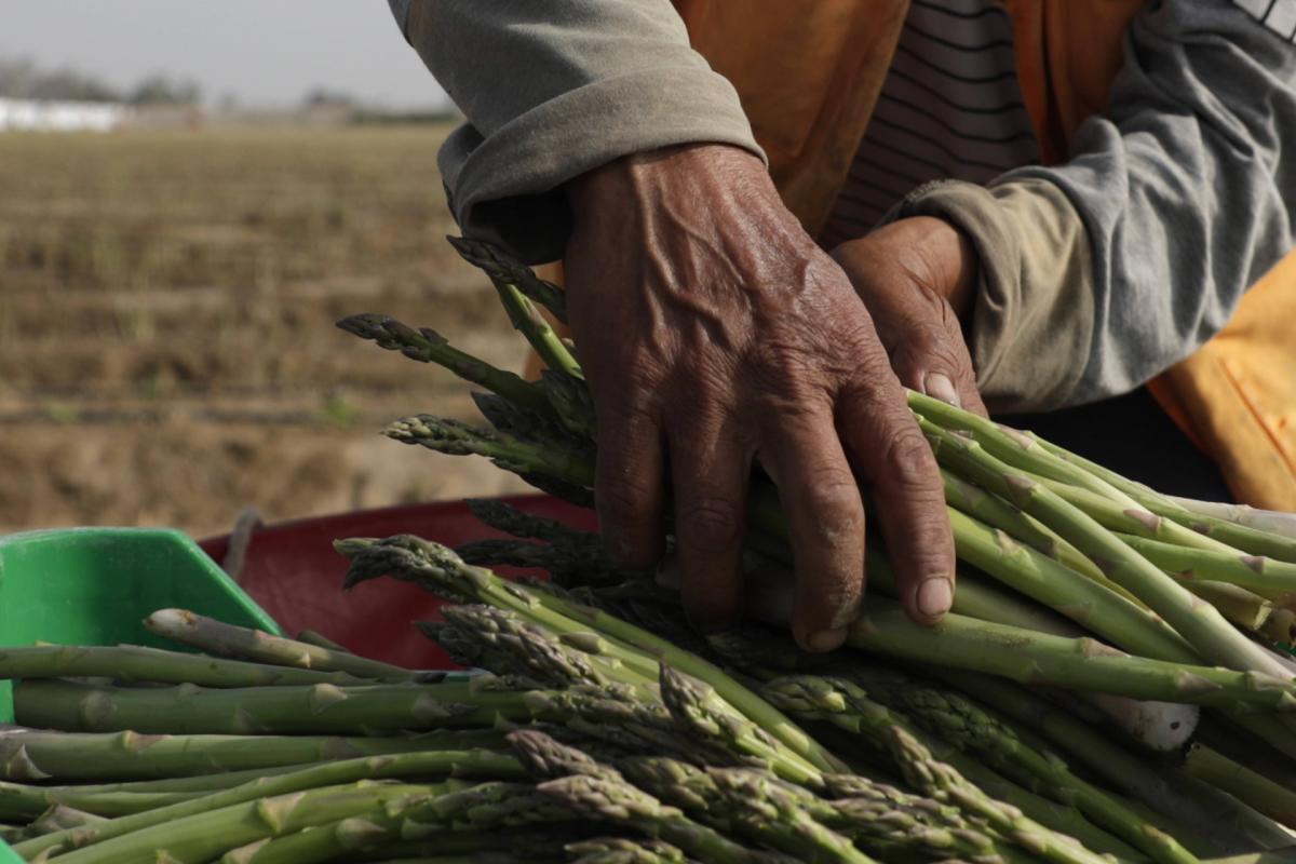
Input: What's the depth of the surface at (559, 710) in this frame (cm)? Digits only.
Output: 65.8
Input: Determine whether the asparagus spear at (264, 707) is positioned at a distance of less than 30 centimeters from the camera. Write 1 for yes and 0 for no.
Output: 0
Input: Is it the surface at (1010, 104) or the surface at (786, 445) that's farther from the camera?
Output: surface at (1010, 104)
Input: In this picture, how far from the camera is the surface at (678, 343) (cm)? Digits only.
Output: 70.4
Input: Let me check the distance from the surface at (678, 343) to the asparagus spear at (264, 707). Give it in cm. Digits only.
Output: 19.3
